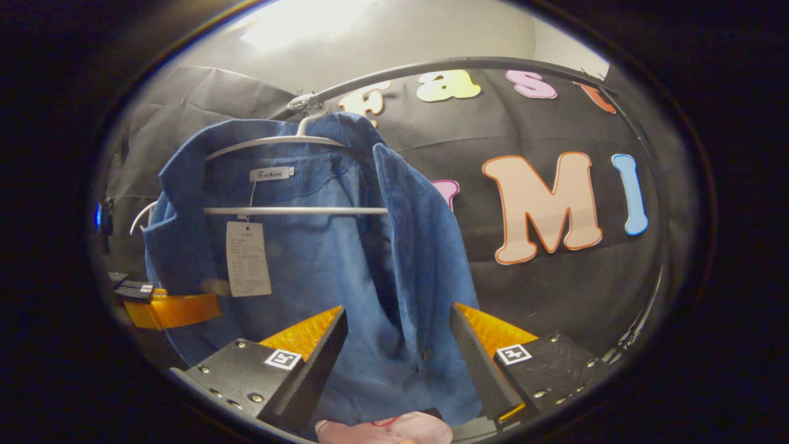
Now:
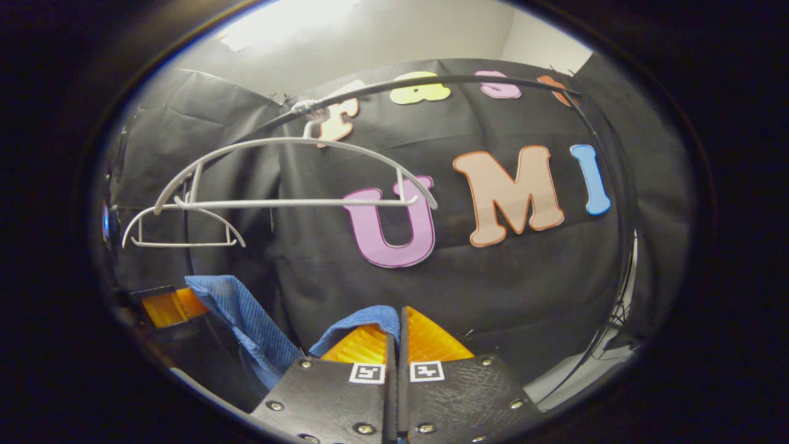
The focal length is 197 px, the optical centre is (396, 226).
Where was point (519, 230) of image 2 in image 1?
[551, 249]
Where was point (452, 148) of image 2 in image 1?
[484, 151]
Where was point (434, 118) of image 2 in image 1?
[463, 116]
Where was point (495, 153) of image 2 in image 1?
[530, 158]
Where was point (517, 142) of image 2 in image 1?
[555, 147]
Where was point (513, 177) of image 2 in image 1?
[550, 187]
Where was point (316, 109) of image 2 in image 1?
[313, 104]
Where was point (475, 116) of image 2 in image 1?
[509, 117]
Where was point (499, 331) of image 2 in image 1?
hidden
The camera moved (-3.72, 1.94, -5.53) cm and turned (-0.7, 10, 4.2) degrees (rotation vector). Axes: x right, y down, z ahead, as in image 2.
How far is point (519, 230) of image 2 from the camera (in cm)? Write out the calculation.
Same point in image 1: (551, 249)
Lens distortion: too large to triangulate
Depth by eye ≈ 49.6 cm
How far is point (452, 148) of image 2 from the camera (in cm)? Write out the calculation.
Same point in image 1: (484, 151)
Lens distortion: too large to triangulate
Depth by eye ≈ 54.9 cm
